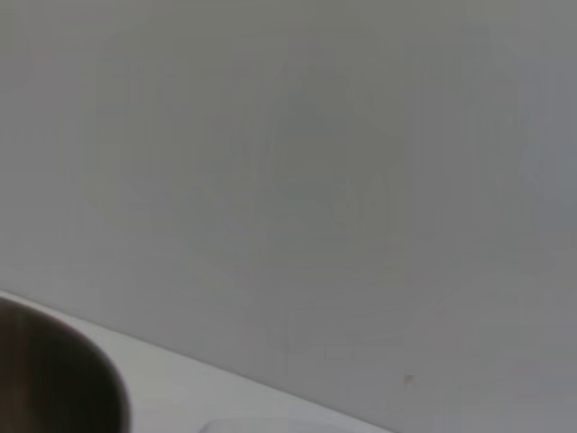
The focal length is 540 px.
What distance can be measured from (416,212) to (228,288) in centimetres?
14.1

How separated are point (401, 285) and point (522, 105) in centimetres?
12.4

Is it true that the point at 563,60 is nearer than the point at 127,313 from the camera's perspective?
Yes

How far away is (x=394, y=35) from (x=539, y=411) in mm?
234

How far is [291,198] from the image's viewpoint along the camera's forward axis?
1.159ft

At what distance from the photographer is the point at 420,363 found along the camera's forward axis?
34.2 cm

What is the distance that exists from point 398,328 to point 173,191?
0.586 ft

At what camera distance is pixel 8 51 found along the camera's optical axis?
41.5cm

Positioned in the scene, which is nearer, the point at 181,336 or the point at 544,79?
the point at 544,79

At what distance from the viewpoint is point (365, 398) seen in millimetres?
359

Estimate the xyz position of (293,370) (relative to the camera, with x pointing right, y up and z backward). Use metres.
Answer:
(-0.001, -0.104, -0.374)

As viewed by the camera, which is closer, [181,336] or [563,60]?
[563,60]

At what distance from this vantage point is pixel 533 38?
11.50 inches

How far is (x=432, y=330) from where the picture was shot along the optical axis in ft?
1.101

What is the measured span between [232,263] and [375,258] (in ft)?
0.331

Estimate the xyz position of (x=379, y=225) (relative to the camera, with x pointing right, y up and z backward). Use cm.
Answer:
(5.2, -0.4, -33.6)

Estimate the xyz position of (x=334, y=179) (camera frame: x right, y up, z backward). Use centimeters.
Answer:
(2.5, 2.4, -34.1)

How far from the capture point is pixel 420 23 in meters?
0.309

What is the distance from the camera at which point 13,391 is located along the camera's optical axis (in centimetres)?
21.9

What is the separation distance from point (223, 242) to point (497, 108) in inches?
7.60

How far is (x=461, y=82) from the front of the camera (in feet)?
1.008
